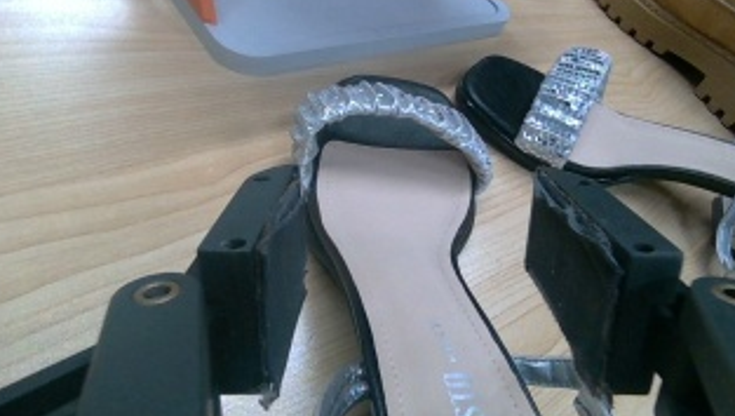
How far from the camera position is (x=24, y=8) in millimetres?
252

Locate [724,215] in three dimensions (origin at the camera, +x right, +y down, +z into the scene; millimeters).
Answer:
(216, 4, 299)

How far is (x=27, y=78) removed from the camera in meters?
0.227

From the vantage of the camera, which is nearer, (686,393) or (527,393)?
(686,393)

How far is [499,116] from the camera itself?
11.59 inches

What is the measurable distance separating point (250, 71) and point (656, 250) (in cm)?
23.5

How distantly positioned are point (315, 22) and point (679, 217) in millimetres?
259

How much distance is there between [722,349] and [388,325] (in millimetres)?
108

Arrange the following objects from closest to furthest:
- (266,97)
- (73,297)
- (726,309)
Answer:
(726,309)
(73,297)
(266,97)

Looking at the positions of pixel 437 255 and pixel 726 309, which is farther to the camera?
pixel 437 255

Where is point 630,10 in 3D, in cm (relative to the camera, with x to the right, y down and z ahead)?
(24.5, -18.3, 46.5)

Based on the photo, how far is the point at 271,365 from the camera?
3.38 inches

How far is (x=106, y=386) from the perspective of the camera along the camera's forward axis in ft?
0.192

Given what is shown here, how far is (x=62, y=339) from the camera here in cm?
16.8

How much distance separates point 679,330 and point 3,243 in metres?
0.204

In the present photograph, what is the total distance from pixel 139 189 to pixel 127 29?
4.13 inches

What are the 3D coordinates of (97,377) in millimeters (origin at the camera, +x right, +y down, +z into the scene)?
(-32, 20, 60)

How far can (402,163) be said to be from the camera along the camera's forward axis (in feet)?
0.806

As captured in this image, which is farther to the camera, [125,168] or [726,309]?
[125,168]

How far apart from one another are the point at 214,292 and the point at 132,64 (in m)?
0.211

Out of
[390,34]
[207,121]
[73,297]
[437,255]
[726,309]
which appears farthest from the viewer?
[390,34]

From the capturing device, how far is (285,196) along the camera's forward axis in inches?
3.90

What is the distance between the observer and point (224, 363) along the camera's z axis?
0.272 ft
